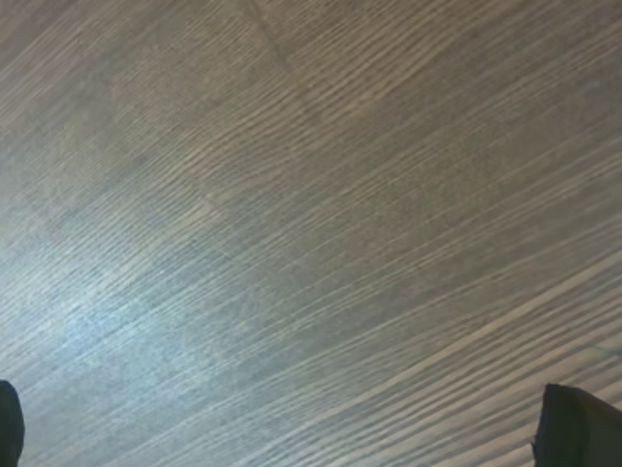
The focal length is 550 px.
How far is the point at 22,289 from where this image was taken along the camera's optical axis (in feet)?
1.08

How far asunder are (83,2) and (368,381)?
26.2cm

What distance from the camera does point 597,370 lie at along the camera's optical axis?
0.855 feet

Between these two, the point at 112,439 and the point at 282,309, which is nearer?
the point at 282,309

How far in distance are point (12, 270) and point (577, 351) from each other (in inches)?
12.53

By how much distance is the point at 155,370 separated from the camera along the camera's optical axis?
315mm

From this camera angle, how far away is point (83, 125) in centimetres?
30.8

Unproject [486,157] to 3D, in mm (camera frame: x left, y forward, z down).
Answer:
(-83, 261, -36)

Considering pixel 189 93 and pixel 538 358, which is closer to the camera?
pixel 538 358

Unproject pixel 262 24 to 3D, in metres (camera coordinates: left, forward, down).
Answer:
(0.026, 0.278, -0.108)

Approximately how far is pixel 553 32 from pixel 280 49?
12.9 cm

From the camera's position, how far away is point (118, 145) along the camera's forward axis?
11.99 inches

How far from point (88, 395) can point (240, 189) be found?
0.523 feet

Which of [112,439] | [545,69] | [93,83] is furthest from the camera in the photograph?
[112,439]

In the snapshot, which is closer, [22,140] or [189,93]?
[189,93]

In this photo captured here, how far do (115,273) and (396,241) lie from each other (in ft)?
0.53

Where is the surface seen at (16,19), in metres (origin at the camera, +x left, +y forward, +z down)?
(0.175, 0.311, -0.127)

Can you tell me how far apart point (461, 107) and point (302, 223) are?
9.7 centimetres

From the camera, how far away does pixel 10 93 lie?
1.041ft

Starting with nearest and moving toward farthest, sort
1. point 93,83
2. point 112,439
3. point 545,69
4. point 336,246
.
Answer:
point 545,69 → point 336,246 → point 93,83 → point 112,439

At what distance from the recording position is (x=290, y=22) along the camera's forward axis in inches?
10.80

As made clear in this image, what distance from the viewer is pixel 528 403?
270 mm

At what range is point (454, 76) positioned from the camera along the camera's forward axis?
0.26 metres
